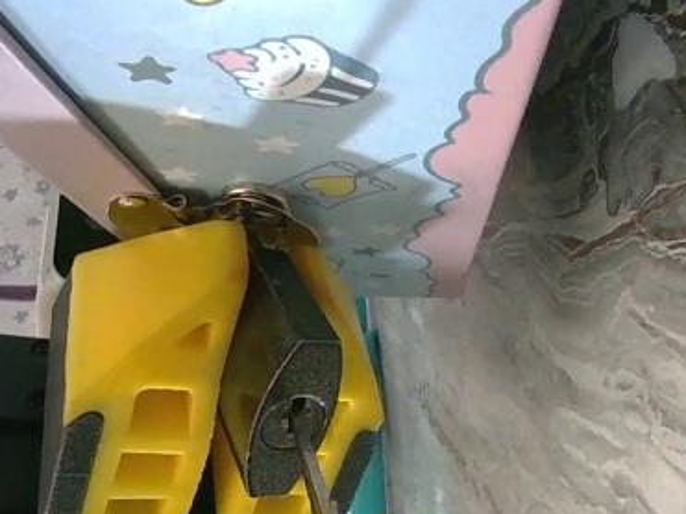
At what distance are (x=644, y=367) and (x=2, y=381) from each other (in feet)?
0.47

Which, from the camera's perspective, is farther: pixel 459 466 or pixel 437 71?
pixel 459 466

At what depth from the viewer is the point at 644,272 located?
0.15 metres

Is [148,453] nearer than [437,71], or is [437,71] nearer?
[437,71]

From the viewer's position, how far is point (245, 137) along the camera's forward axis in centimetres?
10.6

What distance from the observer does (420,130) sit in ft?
0.34

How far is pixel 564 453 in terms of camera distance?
20.0cm

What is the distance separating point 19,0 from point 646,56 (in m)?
0.12

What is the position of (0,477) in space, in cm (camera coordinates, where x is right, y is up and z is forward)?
(-7.3, -4.7, 15.2)

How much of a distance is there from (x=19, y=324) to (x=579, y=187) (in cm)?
59.9

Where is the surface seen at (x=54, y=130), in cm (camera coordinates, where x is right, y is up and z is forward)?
(-4.0, 1.7, 10.0)

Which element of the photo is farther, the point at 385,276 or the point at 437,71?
the point at 385,276

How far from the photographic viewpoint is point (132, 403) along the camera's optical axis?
0.11 meters

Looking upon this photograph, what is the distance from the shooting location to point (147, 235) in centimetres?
12.4

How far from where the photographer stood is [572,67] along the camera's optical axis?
0.18 meters

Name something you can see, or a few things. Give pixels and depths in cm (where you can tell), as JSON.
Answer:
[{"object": "thin metal key", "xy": [309, 470]}, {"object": "small black padlock", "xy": [291, 378], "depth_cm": 10.5}]

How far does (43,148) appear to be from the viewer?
0.10m

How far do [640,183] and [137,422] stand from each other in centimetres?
11.2
